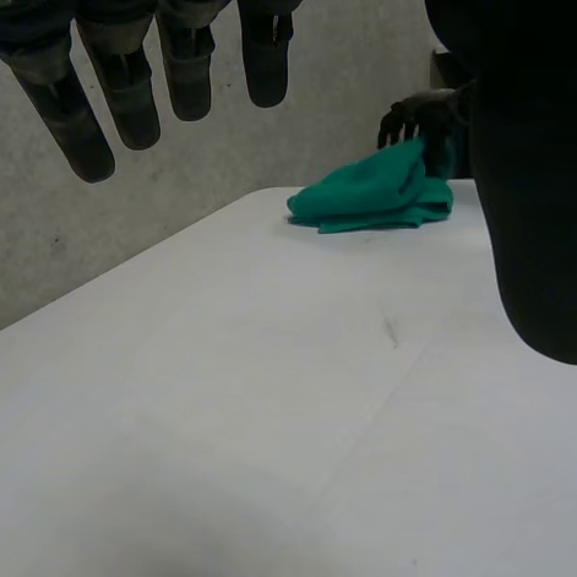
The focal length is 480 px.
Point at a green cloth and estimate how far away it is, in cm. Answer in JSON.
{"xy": [382, 191], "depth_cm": 59.3}
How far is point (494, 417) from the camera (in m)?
0.31
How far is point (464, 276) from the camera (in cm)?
47.8
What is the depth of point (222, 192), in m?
0.94
